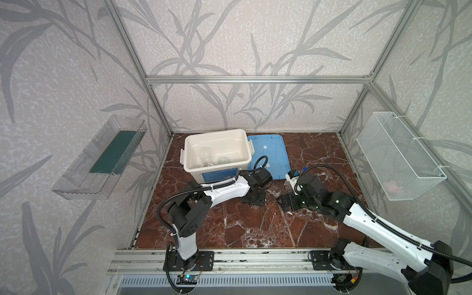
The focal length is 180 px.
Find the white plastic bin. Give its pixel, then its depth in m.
(214, 156), 1.127 m
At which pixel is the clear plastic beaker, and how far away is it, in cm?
(204, 154), 101.8 cm
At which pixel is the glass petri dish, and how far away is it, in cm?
(223, 160), 106.9 cm
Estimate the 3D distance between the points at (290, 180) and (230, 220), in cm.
36.6
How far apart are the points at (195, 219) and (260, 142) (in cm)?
77.3
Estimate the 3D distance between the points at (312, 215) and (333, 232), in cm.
10.9
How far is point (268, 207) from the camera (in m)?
0.903
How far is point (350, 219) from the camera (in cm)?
50.4
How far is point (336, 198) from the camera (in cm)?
54.1
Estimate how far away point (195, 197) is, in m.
0.525
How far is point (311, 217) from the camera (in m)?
0.874
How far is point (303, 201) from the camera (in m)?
0.644
